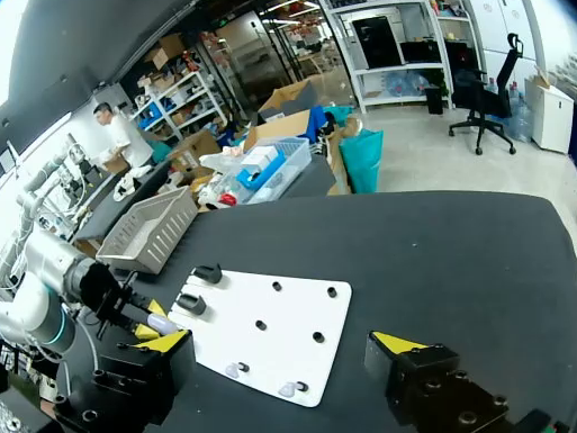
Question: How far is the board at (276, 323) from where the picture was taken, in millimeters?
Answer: 279 mm

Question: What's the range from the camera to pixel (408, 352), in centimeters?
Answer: 7 cm

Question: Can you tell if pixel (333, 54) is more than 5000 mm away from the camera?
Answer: no

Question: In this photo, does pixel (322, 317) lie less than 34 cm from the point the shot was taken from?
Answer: yes

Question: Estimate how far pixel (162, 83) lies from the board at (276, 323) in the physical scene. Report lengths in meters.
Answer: 4.13 m

